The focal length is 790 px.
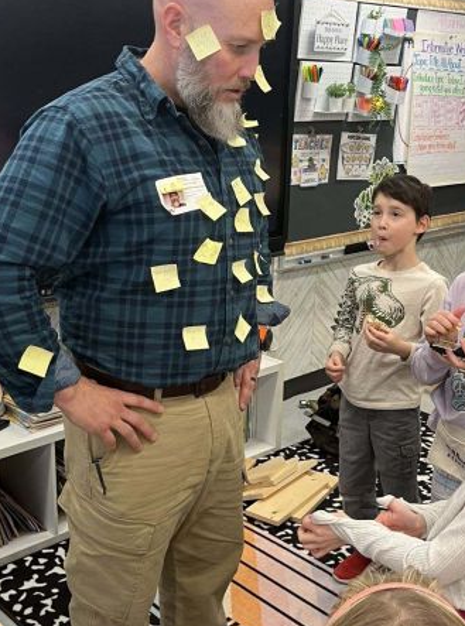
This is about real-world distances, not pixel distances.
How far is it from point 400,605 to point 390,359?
163 cm

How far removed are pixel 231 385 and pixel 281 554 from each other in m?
1.27

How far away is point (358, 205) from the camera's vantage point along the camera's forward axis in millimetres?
3948

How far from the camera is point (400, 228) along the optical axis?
241cm

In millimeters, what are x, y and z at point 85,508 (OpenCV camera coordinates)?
(-292, 387, 1547)

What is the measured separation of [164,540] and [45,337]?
1.60 feet

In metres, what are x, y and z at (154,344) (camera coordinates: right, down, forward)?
(-0.14, 0.06, 1.46)

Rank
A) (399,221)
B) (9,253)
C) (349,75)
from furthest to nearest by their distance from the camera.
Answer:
1. (349,75)
2. (399,221)
3. (9,253)

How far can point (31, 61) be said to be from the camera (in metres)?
2.42

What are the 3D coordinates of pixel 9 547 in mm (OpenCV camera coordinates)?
(-749, 788, 2615)

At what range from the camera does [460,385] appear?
81.0 inches

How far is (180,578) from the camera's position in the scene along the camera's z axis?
5.72 feet

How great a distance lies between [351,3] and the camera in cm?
361

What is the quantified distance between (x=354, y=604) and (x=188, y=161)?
91 cm

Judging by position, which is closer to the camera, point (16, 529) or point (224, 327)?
point (224, 327)

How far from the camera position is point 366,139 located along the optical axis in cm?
392

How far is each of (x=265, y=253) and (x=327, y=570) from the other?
1.31 metres

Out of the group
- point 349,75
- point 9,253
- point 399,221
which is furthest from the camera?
point 349,75

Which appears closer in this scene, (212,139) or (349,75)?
(212,139)

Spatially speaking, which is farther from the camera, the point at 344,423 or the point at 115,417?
the point at 344,423

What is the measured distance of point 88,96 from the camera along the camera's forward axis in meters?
1.39

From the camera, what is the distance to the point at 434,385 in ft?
7.14

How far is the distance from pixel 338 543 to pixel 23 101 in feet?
5.47
